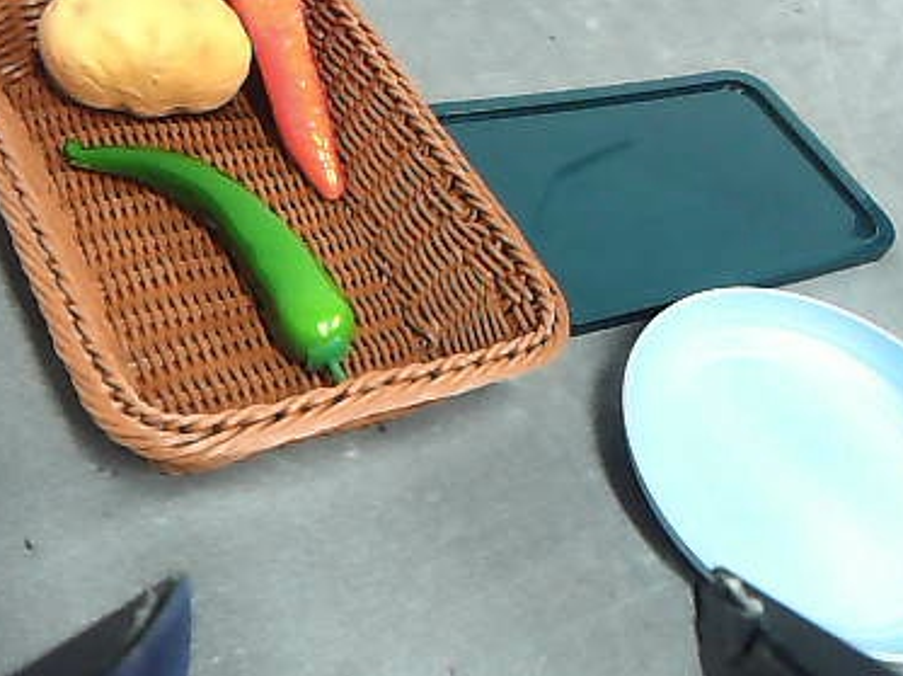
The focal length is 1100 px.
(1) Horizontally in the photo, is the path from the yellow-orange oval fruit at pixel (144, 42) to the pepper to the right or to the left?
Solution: right
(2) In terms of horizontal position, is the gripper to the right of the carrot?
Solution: Yep
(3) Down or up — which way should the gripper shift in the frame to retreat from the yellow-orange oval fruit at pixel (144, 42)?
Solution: down
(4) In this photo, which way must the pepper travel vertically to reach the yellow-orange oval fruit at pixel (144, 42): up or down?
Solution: up
